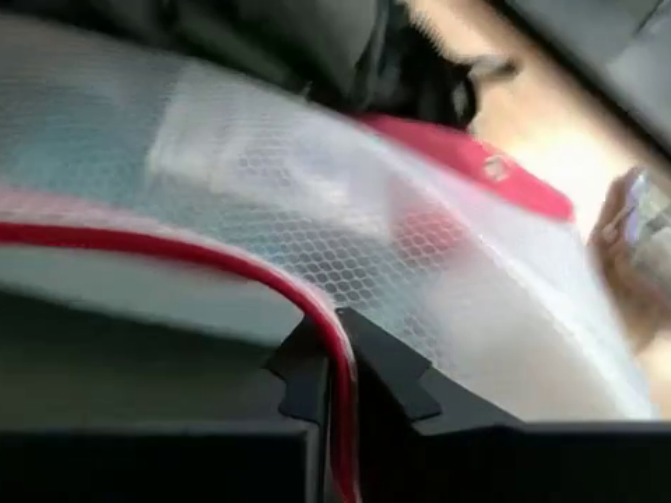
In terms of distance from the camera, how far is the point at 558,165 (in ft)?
1.47

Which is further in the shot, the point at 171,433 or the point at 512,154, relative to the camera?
the point at 512,154

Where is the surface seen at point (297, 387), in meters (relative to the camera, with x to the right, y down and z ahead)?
(-0.006, 0.020, 0.066)

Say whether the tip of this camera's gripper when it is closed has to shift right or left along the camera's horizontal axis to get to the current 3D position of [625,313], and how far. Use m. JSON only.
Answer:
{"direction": "right", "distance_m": 0.237}

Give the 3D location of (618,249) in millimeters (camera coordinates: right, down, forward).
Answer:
(238, -2, 404)

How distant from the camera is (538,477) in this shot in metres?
0.04

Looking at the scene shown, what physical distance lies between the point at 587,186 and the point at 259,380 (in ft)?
1.52

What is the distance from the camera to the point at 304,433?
36 mm

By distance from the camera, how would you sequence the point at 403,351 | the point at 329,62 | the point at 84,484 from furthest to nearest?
the point at 329,62
the point at 403,351
the point at 84,484

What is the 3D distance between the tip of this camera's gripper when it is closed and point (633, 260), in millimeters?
368

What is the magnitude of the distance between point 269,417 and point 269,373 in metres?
0.01

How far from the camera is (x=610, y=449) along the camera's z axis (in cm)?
3.6

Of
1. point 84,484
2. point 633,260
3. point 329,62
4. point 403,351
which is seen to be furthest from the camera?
point 633,260

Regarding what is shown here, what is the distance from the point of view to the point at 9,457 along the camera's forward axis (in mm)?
32

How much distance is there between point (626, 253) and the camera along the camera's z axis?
15.51 inches

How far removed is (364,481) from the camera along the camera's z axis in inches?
3.16

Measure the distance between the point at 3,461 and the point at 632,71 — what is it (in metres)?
3.21

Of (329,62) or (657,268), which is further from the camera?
(657,268)

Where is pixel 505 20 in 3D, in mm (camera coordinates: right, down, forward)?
(187, -258, 520)

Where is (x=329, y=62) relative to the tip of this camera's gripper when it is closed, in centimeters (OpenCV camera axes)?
(-0.3, -10.2, 8.8)

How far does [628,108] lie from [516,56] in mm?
133

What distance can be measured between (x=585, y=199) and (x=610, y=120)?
0.14 m

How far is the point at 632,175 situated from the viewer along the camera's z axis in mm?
479

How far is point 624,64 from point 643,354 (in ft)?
9.23

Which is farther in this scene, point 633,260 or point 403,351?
point 633,260

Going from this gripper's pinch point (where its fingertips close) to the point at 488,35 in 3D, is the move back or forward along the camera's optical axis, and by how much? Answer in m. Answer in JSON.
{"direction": "forward", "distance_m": 0.387}

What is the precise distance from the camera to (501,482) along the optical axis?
39mm
